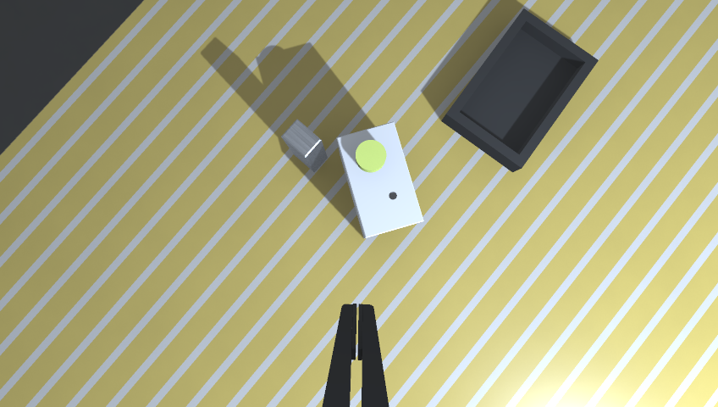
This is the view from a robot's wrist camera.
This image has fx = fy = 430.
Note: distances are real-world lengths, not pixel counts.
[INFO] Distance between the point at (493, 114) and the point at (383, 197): 111 mm
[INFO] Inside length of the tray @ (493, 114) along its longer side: 79 mm
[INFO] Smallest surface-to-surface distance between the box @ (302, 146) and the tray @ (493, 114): 84 mm
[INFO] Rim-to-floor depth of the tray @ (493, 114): 11 mm
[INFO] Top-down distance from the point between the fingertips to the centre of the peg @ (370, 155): 73 mm
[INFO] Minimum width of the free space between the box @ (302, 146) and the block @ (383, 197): 9 mm
